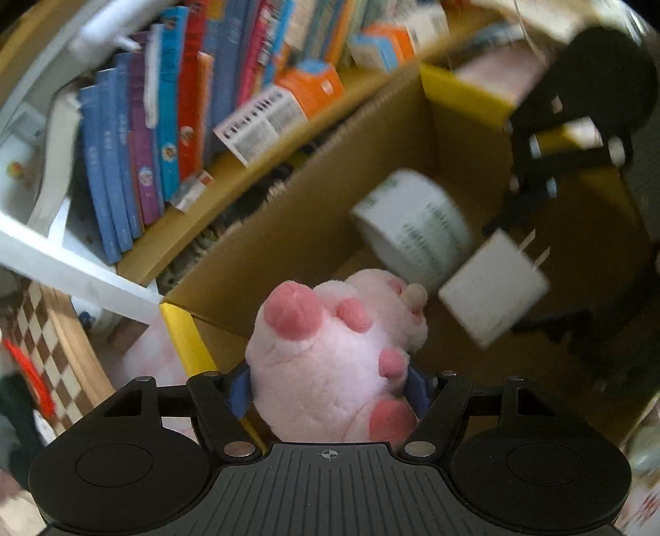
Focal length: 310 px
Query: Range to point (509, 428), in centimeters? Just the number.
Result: 6.0
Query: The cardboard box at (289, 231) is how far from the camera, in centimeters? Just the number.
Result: 19.7
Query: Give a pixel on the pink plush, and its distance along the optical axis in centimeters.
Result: (334, 355), 11.3 centimetres
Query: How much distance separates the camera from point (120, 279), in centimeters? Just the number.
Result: 29.0
